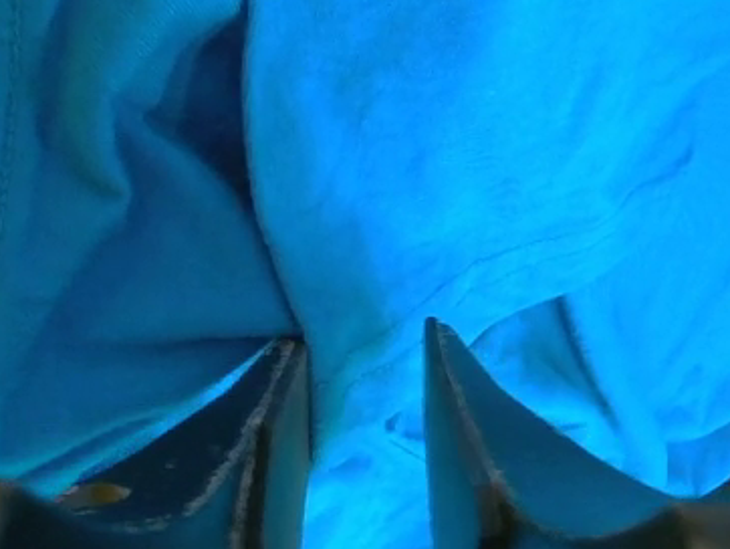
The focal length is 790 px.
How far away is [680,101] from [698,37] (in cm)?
2.1

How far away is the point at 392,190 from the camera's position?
0.148m

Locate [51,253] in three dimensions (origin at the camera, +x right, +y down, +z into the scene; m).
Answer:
(-0.050, -0.003, 0.125)

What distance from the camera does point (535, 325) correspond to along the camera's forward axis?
227 millimetres

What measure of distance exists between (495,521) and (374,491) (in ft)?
0.518

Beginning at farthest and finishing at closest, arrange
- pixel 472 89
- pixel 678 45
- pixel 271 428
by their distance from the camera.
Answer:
pixel 678 45, pixel 472 89, pixel 271 428

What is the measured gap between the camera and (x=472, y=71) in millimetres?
144

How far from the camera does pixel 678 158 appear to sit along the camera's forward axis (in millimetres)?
231

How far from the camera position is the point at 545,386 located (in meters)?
0.237

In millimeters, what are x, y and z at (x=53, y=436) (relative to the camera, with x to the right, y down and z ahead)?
(-52, 27, 133)

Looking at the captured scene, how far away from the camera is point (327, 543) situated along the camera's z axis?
0.220 meters

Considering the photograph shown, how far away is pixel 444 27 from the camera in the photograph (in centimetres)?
13.6

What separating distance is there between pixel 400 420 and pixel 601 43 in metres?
0.102

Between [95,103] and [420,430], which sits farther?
[420,430]

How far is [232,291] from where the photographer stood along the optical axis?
0.461 feet

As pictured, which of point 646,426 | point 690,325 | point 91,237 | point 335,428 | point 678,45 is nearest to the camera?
point 91,237

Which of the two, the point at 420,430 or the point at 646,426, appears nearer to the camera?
the point at 420,430

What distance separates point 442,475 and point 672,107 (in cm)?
15.0

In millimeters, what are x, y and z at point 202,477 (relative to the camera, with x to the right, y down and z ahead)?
(-16, 20, 81)

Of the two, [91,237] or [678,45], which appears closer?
[91,237]

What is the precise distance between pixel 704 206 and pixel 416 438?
0.457ft

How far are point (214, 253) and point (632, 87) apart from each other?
112 mm

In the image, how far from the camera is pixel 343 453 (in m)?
0.191
